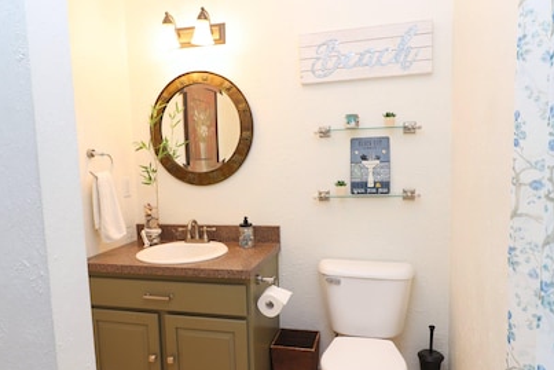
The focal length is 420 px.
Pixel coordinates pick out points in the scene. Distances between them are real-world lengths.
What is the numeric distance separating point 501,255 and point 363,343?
945 mm

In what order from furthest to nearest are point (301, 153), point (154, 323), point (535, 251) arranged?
point (301, 153), point (154, 323), point (535, 251)

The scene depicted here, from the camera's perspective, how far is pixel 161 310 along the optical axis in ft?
6.73

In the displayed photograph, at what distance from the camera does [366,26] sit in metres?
2.32

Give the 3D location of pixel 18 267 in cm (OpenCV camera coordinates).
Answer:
(-58, 19, 89)

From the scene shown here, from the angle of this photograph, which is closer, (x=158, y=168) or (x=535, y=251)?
(x=535, y=251)

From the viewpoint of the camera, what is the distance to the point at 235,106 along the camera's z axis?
8.16ft

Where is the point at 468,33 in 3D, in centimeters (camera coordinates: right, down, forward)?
(82, -65, 189)

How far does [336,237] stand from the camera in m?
2.42

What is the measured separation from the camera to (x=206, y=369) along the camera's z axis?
80.4 inches

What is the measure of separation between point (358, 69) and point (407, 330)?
1.48 meters

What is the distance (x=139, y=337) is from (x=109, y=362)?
26 centimetres

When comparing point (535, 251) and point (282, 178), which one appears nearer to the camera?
point (535, 251)

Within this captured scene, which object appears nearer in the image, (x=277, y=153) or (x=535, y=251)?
(x=535, y=251)

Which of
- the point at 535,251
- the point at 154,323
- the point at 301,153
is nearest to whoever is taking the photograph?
the point at 535,251

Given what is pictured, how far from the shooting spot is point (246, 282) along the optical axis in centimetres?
196

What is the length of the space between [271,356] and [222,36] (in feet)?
6.15

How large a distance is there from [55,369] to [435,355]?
1.97 m

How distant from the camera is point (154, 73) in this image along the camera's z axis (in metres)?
2.60

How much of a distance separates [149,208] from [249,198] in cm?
63

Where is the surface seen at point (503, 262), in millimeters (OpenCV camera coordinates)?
(682, 235, 1299)

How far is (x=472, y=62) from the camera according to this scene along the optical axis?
5.92 feet

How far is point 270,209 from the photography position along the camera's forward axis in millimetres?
2494
